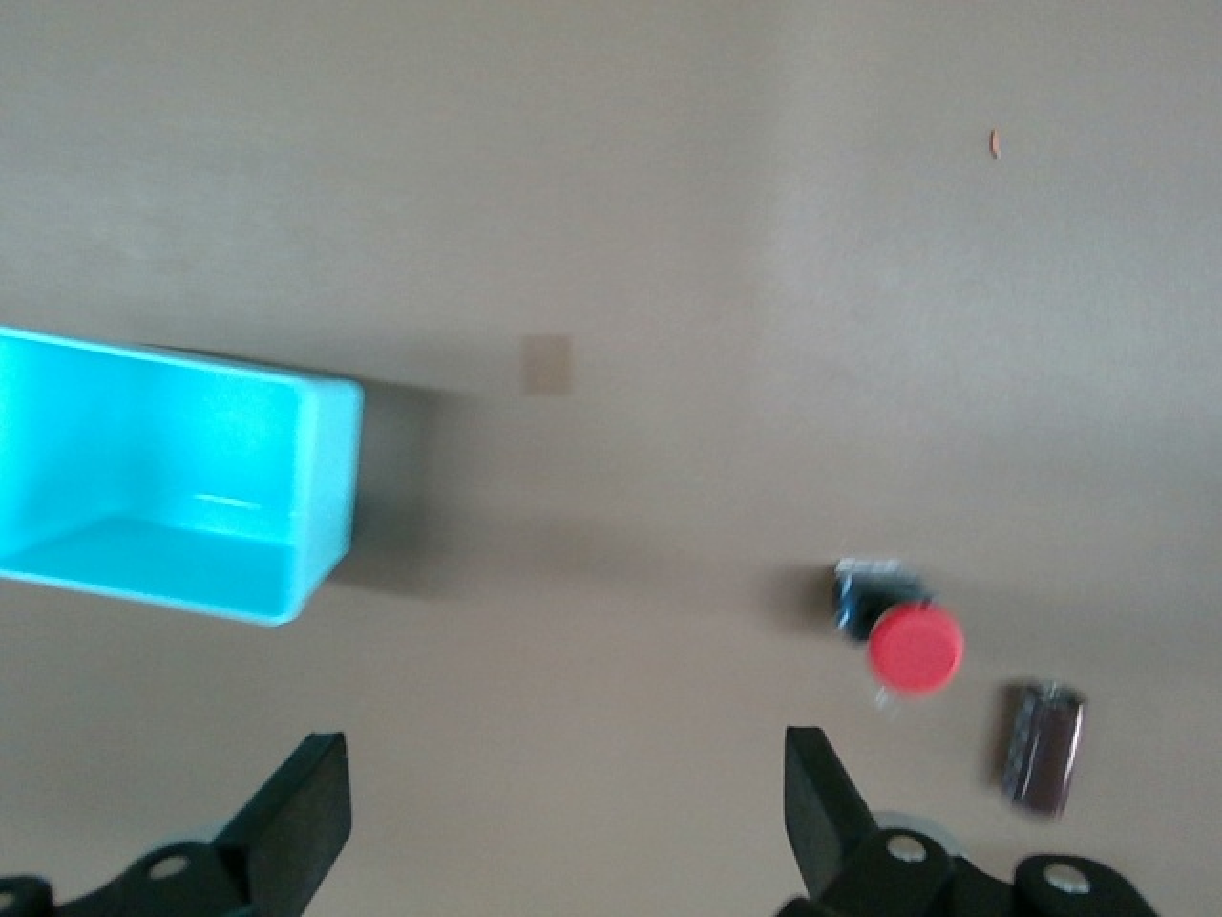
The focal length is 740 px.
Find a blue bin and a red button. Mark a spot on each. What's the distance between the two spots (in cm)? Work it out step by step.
Blue bin: pixel (172, 478), depth ≈ 38.6 cm
Red button: pixel (919, 639), depth ≈ 30.4 cm
Difference across the image ≈ 36.4 cm
Depth difference = 38.6 − 30.4 = 8.2 cm
Total distance = √(difference across the image² + depth difference²) = √(36.4² + 8.2²) = 37.3 cm
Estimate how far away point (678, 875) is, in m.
0.42
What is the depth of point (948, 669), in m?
0.31
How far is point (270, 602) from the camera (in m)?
0.33
